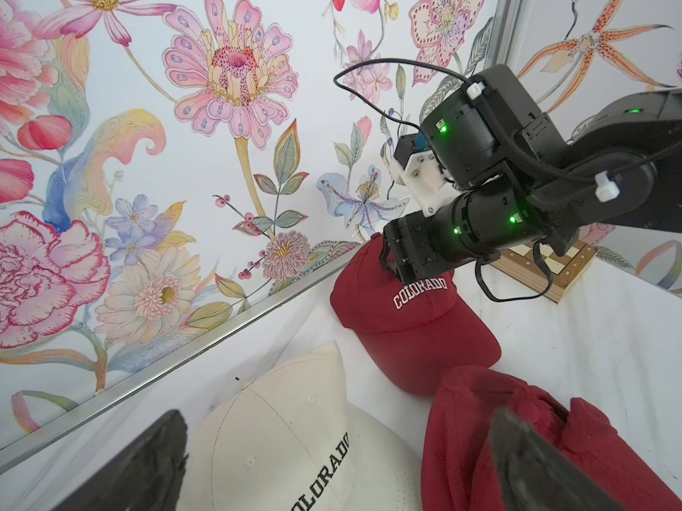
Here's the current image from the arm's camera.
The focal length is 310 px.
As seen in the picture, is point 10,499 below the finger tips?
Yes.
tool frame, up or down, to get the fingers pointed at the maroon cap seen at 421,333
For pointing at the maroon cap seen at 421,333, the required vertical shift in the gripper frame is down.
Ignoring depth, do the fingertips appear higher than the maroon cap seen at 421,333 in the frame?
No.
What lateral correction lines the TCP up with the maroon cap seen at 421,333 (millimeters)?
103 mm right to line up with the maroon cap seen at 421,333.
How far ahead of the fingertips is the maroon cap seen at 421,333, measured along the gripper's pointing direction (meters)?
About 0.241 m.
